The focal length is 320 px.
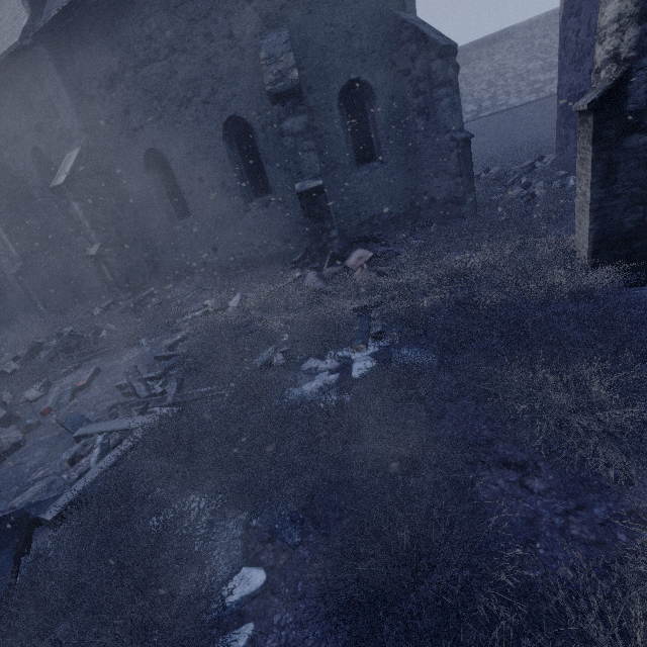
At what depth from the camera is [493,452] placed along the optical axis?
8.80 feet

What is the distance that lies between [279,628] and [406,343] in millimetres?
3042

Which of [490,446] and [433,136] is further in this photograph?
[433,136]

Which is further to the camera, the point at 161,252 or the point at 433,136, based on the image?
the point at 161,252

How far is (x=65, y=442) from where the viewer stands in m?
4.52

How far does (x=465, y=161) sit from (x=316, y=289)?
16.8ft

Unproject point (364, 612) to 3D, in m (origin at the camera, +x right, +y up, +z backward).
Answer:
(0.23, -1.59, -1.78)

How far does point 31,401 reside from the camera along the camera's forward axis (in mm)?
6039

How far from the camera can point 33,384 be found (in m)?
6.57

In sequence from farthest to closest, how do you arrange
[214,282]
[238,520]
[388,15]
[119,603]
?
[214,282] > [388,15] > [238,520] > [119,603]

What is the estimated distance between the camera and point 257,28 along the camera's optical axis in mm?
6746

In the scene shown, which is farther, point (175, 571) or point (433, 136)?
point (433, 136)

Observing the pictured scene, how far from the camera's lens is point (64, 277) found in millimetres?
12102

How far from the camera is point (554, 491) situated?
2285 millimetres

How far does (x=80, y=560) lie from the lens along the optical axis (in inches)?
93.4

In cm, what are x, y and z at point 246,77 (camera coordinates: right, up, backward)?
(-174, 553, -727)

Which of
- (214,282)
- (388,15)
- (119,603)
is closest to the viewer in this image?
(119,603)

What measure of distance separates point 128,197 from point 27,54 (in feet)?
12.8

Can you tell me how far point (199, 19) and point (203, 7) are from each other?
0.77 ft

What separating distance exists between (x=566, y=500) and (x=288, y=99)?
739 cm

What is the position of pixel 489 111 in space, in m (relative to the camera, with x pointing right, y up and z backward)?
(13.78, 17.54, -26.80)

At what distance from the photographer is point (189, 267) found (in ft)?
34.8

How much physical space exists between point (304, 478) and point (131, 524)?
166 centimetres
